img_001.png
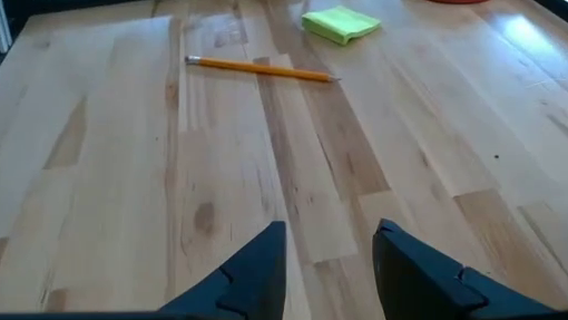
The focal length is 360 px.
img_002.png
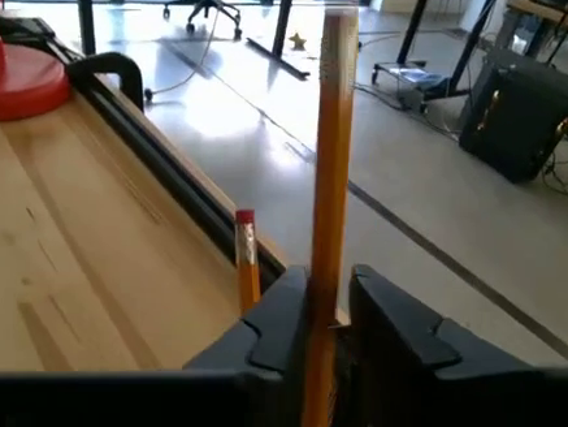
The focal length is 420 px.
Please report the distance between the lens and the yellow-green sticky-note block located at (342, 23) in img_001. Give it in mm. 466
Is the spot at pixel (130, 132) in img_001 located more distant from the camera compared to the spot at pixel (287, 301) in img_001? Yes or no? yes
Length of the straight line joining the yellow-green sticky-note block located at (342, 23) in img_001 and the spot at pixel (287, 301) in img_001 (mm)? 357
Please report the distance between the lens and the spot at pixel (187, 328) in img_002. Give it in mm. 287
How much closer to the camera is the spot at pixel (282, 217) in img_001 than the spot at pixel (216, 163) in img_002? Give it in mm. 1689
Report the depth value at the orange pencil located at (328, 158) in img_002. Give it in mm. 94
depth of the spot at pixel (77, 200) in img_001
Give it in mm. 316
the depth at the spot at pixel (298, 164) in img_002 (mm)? 2097
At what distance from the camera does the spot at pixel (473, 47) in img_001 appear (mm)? 435
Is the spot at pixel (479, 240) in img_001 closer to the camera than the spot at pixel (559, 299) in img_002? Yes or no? yes
